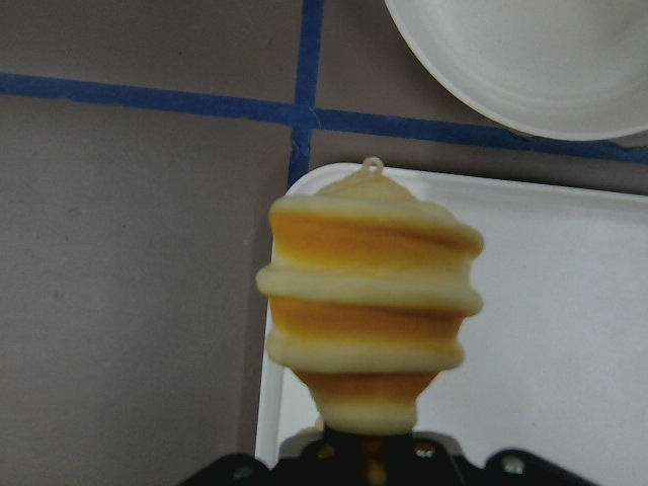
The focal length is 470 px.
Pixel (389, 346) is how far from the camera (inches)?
4.6 in
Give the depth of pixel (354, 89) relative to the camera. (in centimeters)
23.1 cm
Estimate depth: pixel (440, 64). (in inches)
8.3 in
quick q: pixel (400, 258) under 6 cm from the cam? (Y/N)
N
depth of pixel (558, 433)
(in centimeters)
26.8 cm
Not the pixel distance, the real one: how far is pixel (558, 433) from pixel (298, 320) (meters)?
0.223 m
